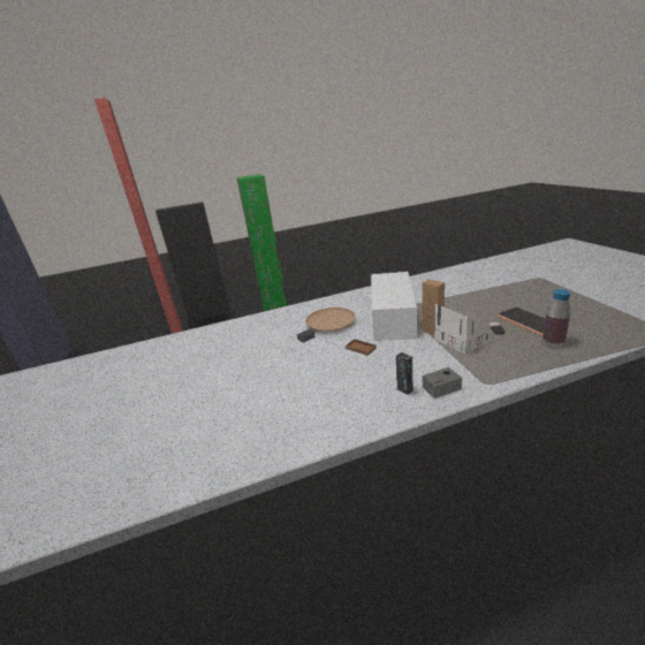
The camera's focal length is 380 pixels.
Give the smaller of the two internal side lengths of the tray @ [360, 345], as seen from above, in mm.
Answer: 34 mm
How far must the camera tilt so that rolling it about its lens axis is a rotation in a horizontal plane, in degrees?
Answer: 64 degrees
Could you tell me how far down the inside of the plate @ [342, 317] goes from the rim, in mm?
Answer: 12 mm
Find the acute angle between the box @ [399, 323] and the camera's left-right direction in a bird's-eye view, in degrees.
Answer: 84 degrees
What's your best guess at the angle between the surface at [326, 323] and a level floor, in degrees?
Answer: 4 degrees
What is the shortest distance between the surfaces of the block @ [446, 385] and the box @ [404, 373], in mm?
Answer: 22 mm
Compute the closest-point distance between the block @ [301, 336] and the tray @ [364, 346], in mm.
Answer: 105 mm
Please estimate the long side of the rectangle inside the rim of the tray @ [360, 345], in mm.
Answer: 61 mm
